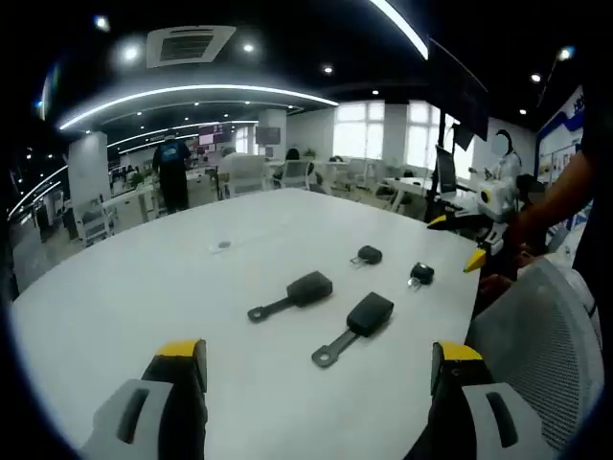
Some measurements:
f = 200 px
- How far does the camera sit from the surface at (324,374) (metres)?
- roughly 0.222 metres
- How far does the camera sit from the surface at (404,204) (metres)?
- roughly 2.355 metres
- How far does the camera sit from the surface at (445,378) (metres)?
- roughly 0.060 metres
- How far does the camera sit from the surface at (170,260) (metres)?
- roughly 0.438 metres
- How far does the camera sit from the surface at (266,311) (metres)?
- roughly 0.316 metres
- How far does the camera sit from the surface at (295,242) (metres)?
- roughly 0.561 metres
